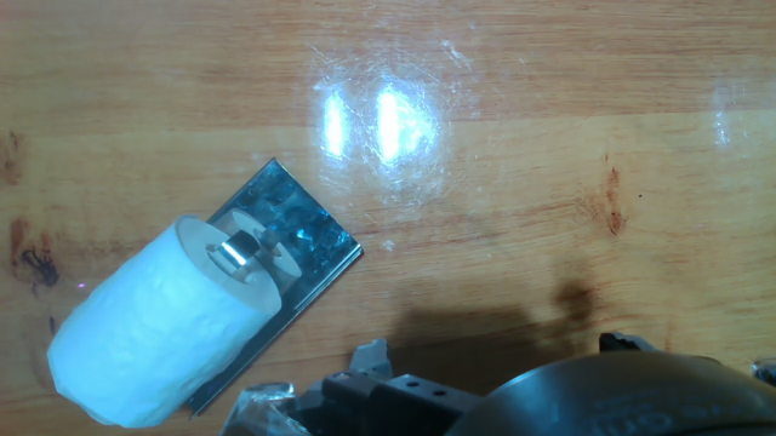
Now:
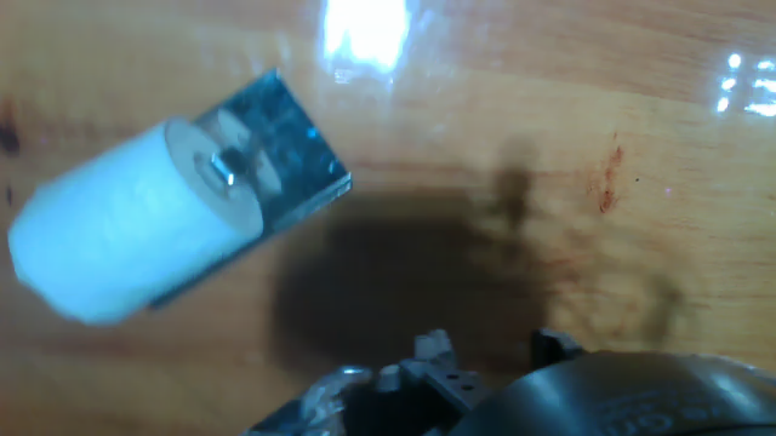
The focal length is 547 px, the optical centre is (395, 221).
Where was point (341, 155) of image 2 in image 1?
[348, 226]
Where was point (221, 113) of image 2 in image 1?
[234, 212]
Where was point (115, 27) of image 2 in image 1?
[129, 152]
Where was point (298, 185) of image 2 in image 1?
[313, 263]
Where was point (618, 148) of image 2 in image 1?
[613, 169]
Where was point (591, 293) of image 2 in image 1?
[624, 318]
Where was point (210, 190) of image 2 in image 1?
[225, 276]
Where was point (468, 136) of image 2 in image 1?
[465, 185]
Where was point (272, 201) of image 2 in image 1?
[292, 285]
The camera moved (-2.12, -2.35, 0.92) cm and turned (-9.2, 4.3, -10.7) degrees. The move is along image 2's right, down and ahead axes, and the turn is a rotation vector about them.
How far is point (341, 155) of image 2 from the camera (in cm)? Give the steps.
Match in image 1: (348, 226)
Lens distortion: small
Without the rotation = (348, 226) rotated by (9.2, -4.3, 10.7) degrees = (314, 125)
Shift in y = 125 - 155 = -30 px
Pixels from centre = 125 - 221 = -96 px
Depth = (focal length × move down - pixels from centre × move ahead) / shift = (547 × (-2.35) - (-96) × 0.92) / (-30) = (-1285.45 - (-88.32)) / (-30) = -1197.13 / (-30) = 39.9 cm
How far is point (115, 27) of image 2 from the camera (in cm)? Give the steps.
Match in image 1: (129, 152)
Lens distortion: small
Without the rotation = (129, 152) rotated by (9.2, -4.3, 10.7) degrees = (91, -2)
Shift in y = -2 - 27 = -29 px
Pixels from centre = -2 - 221 = -223 px
Depth = (focal length × move down - pixels from centre × move ahead) / shift = (547 × (-2.35) - (-223) × 0.92) / (-29) = (-1285.45 - (-205.16)) / (-29) = -1080.29 / (-29) = 37.3 cm
